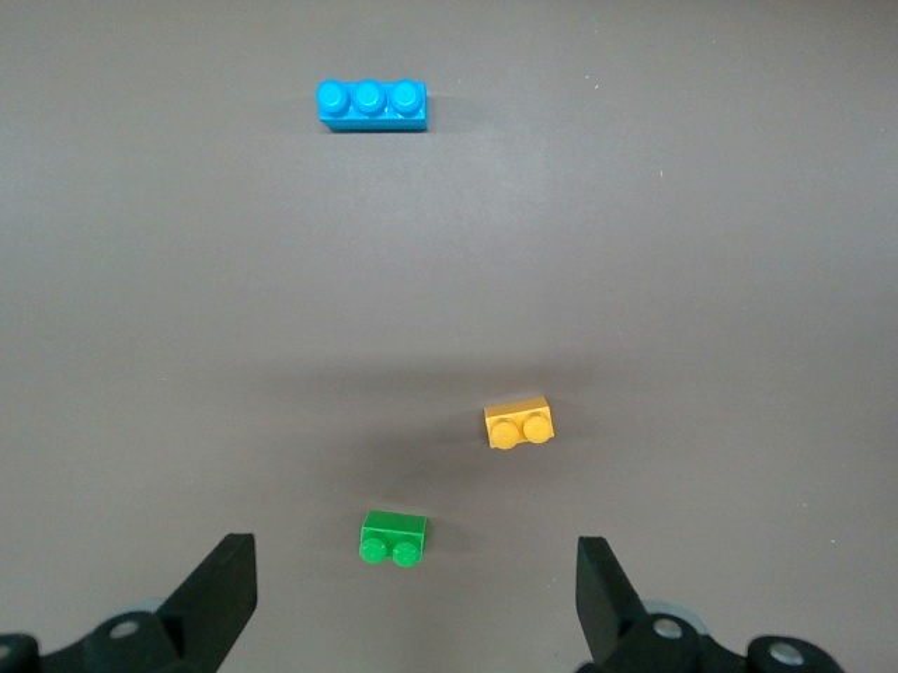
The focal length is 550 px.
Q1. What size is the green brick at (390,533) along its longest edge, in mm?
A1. Roughly 64 millimetres

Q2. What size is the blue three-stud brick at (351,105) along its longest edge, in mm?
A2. Roughly 91 millimetres

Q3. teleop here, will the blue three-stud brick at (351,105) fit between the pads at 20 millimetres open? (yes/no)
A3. No

